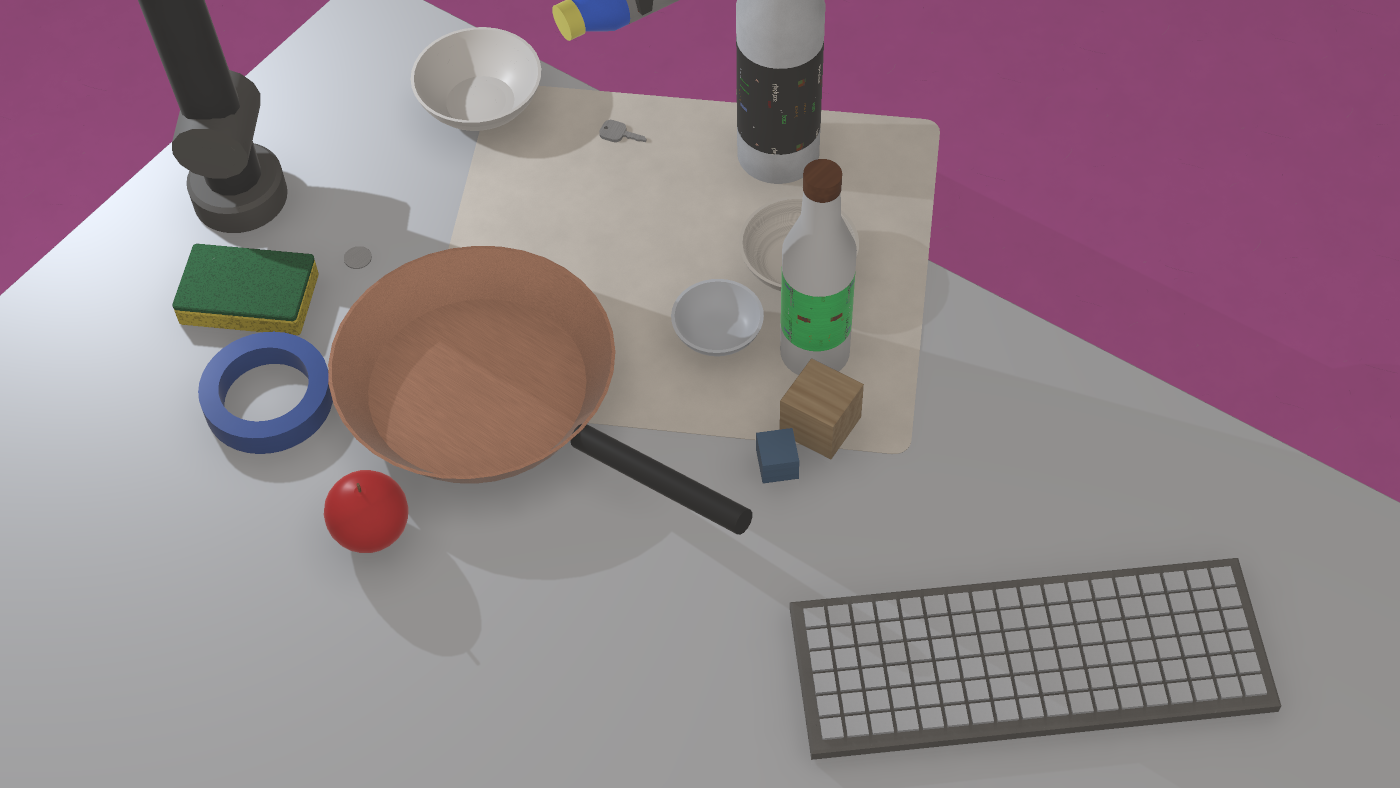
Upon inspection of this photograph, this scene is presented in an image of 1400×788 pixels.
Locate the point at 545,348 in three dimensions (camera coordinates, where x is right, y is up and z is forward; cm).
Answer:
(-13.3, 3.9, 174.2)

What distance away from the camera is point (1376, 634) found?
1.573 metres

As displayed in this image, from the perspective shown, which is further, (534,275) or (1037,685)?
(534,275)

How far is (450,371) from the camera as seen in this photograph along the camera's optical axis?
5.675 feet

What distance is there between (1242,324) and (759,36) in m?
1.180

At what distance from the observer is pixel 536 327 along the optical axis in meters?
1.755

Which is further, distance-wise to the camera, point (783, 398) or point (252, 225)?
point (252, 225)

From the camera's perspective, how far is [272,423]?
168.0 centimetres

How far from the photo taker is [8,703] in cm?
156.4

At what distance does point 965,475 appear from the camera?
1665 mm

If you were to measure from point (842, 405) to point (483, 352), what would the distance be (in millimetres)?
320

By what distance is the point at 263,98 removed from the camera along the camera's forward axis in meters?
1.922

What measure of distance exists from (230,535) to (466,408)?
22.1 centimetres

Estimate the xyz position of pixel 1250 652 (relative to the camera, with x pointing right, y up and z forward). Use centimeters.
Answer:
(42.2, -19.8, 154.8)

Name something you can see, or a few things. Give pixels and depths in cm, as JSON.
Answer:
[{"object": "keyboard", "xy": [1030, 658], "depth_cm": 154.9}, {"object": "pan", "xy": [489, 374], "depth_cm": 172.7}]

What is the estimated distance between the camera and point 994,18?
117.35 inches

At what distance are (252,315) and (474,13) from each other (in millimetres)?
1363

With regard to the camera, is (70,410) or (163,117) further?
(163,117)
